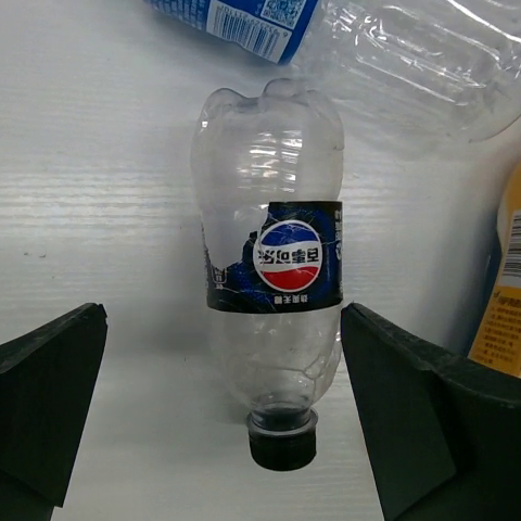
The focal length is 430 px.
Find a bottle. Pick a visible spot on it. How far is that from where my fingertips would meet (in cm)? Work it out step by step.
Where the fingertips would meet: pixel (222, 313), depth: about 14.9 cm
Bottle: pixel (266, 152), depth: about 15.3 cm
Forward = object depth - fingertip depth = 15.3 - 14.9 = 0.4 cm
Right of the fingertips: about 1.6 cm
Down from the fingertips: about -5.7 cm
Total distance = sqrt(forward^2 + right^2 + down^2) = sqrt(0.4^2 + 1.6^2 + (-5.7)^2) = 5.9 cm
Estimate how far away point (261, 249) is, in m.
0.152
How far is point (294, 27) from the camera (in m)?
0.157
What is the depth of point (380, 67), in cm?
20.9
